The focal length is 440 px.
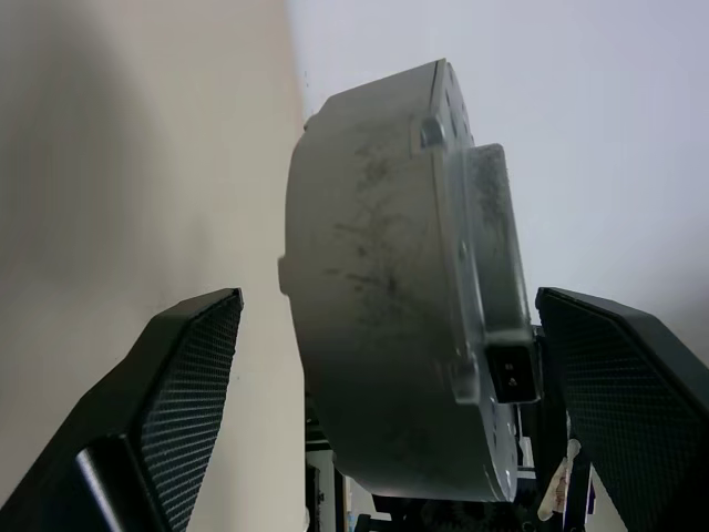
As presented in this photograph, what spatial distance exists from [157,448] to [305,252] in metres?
0.038

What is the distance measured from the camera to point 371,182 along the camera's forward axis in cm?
7.8

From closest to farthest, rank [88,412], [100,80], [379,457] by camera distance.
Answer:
[88,412] < [379,457] < [100,80]

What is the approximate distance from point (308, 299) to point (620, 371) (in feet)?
0.174

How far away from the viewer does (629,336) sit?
0.228ft

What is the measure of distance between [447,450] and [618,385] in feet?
0.103

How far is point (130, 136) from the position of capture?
18.7cm

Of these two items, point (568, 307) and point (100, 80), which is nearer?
point (568, 307)

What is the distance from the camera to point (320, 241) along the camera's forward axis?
78 millimetres

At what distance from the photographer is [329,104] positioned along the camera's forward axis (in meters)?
0.101

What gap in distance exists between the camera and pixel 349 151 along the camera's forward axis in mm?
81

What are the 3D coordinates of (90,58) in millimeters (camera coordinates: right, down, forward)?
(-99, -79, 161)

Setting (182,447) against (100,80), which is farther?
(100,80)

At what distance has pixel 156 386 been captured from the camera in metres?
0.063

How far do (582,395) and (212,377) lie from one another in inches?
2.78

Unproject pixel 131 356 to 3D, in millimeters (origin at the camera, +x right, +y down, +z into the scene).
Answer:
(-36, 14, 69)

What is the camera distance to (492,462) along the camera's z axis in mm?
82

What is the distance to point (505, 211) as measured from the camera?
94 mm

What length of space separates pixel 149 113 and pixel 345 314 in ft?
0.589

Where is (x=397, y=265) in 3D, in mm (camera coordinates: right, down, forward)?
(7, -1, 73)

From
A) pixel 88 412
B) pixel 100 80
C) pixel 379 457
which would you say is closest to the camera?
pixel 88 412

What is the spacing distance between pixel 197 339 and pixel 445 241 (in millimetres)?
46

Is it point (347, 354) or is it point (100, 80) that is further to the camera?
point (100, 80)
